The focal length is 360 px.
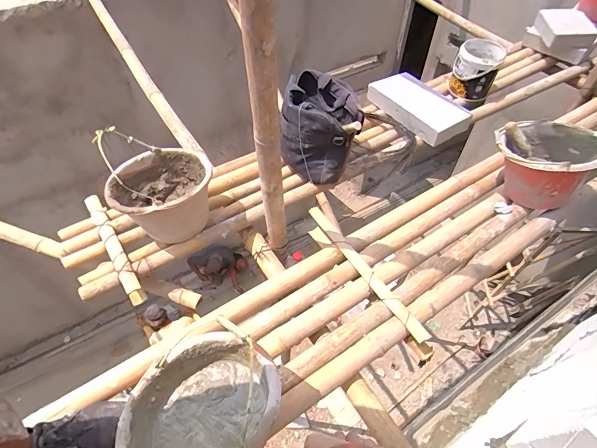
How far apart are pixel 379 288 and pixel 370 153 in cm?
55.2

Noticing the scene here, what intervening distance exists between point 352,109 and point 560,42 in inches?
61.44

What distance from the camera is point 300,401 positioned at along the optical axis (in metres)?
0.853

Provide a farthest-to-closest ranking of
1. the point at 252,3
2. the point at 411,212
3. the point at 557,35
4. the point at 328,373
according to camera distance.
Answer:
the point at 557,35, the point at 411,212, the point at 328,373, the point at 252,3

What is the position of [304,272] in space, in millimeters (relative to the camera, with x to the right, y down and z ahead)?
(21, 147, 1069)

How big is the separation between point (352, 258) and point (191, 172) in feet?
1.873

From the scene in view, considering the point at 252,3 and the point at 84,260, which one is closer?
the point at 252,3

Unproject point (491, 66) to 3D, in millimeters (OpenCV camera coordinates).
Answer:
(819, -664, 1475)

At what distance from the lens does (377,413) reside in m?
0.871

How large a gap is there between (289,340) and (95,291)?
1.872ft

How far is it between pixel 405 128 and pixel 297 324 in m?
0.917

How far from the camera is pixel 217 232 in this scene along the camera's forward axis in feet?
3.771

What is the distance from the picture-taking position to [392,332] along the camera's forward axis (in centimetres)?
93.1

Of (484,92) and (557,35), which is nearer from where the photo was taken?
(484,92)

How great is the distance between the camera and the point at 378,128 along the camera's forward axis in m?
1.475

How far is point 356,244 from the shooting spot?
1131mm

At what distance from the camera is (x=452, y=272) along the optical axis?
1028mm

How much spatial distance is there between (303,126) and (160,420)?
854 millimetres

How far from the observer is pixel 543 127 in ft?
3.917

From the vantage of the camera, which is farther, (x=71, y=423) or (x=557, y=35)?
(x=557, y=35)

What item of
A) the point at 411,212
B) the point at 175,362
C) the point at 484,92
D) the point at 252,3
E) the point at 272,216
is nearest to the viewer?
the point at 252,3

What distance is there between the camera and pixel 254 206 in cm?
120.7

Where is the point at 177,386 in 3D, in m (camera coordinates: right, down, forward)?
(-0.249, 0.337, 0.755)
